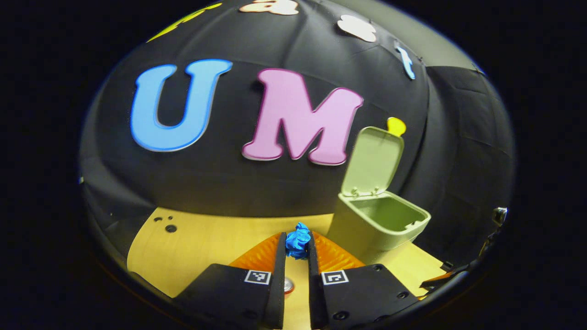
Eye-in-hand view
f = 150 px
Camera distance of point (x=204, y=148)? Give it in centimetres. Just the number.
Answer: 36.9
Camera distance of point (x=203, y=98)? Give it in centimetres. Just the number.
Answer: 30.1
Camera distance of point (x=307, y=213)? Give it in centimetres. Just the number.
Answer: 63.2
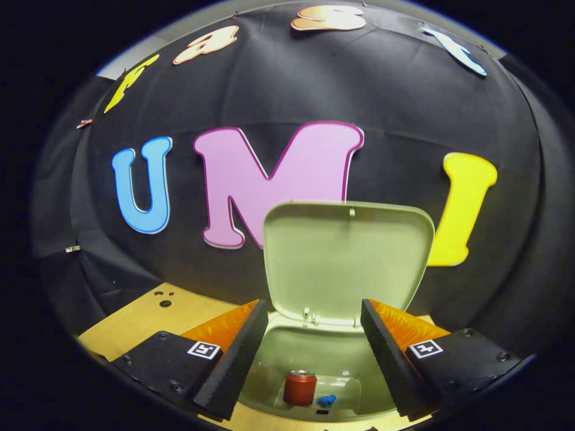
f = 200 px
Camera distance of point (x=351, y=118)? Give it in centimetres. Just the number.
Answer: 28.6
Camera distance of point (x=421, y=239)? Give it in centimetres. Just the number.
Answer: 16.4
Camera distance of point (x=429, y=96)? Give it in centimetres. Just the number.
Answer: 22.2
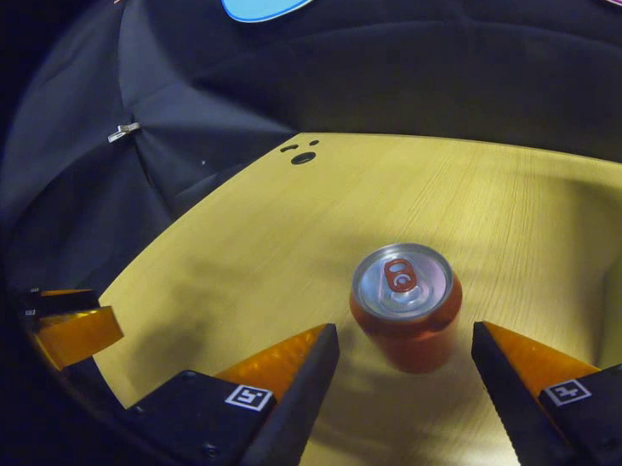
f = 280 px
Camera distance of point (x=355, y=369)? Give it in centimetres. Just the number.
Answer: 19.8
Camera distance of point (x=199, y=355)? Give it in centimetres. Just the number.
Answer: 25.9
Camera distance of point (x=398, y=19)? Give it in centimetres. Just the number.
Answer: 25.9
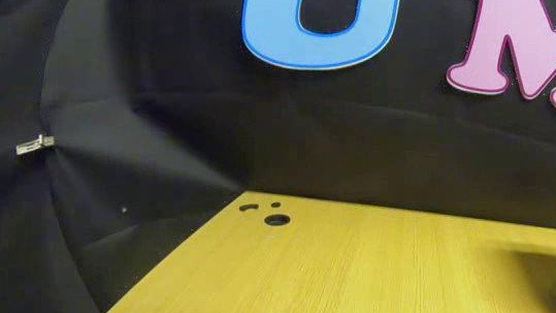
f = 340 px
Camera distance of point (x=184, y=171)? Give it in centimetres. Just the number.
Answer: 81.2
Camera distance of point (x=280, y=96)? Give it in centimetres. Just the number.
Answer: 67.5
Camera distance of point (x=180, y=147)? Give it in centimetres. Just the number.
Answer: 79.8
